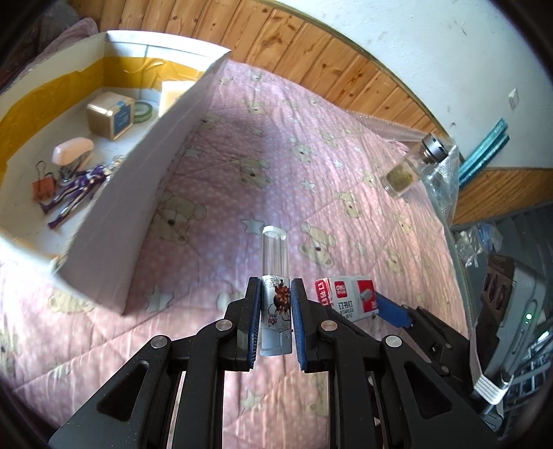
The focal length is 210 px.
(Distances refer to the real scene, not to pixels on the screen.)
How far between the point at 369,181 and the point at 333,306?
0.37m

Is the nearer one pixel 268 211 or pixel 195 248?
pixel 195 248

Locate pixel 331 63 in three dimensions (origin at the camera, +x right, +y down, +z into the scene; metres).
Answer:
(0.173, -0.493, 0.475)

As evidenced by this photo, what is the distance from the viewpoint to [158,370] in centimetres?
5.1

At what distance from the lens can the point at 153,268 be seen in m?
0.17

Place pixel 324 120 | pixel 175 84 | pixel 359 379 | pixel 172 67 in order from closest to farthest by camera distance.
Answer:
1. pixel 359 379
2. pixel 175 84
3. pixel 172 67
4. pixel 324 120

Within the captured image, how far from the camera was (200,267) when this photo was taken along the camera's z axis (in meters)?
0.19

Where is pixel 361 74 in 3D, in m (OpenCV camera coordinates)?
(0.273, -0.482, 0.494)

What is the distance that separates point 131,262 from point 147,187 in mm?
61

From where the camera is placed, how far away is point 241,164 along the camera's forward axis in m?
0.28

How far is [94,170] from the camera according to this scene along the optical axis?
0.16 metres

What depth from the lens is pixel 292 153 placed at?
1.130 feet

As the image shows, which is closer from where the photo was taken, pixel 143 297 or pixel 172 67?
pixel 143 297

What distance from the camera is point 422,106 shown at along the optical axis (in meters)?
0.55

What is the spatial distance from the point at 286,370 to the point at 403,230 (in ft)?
1.26

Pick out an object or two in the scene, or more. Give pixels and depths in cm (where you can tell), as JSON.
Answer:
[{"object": "purple lanyard", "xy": [78, 190]}, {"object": "clear glue stick tube", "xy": [275, 263]}, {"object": "binder clip", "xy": [43, 188]}, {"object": "white cardboard container", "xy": [145, 166], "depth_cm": 10.3}, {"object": "pink stapler", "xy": [73, 154]}, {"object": "gold box", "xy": [111, 116], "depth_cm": 16.7}]

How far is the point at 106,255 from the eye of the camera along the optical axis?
0.08 metres

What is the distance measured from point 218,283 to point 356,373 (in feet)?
0.52
